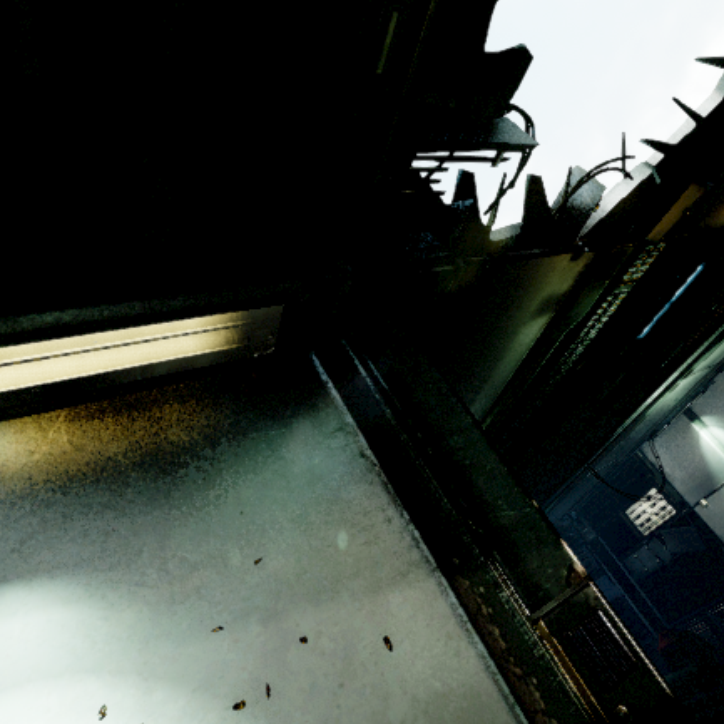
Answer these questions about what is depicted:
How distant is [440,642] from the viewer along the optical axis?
1525 mm

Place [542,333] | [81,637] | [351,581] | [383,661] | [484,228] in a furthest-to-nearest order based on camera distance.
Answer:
[542,333]
[484,228]
[351,581]
[383,661]
[81,637]

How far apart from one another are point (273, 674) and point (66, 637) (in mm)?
480

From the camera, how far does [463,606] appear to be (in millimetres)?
1607

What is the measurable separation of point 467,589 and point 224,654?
2.28 ft

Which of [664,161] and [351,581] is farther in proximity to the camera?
[664,161]

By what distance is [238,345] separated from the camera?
1891mm

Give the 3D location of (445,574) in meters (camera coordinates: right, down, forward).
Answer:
(0.26, 0.64, 1.66)

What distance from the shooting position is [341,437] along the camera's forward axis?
6.21 feet

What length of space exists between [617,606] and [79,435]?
15618mm

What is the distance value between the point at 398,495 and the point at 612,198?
3.02 m

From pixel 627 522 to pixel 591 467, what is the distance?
14.3 ft

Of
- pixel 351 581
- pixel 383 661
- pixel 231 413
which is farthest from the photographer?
pixel 231 413

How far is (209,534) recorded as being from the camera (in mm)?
1572

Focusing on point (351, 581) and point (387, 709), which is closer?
point (387, 709)

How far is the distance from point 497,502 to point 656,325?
6.99 meters

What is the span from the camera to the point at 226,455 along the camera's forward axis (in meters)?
1.74

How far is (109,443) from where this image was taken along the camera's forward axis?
66.0 inches

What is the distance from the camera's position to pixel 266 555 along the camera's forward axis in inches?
61.8

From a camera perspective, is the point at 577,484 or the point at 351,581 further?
the point at 577,484

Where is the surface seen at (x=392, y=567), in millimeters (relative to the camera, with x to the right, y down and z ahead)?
(98, 604, 1631)

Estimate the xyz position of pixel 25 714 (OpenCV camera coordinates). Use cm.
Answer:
(-69, 73, 124)

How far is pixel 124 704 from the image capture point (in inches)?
50.7
